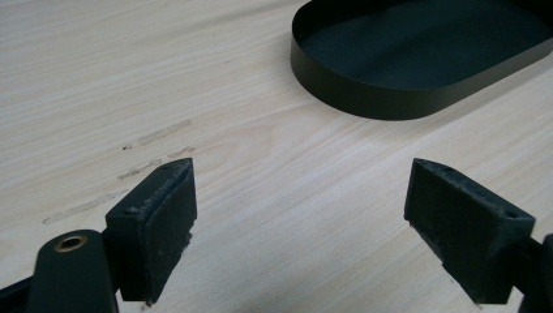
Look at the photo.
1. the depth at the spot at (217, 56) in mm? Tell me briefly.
Approximately 275 millimeters.
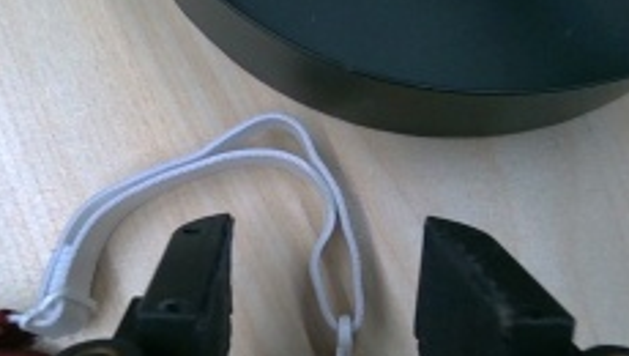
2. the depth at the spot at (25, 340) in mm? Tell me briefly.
Approximately 114 millimeters.
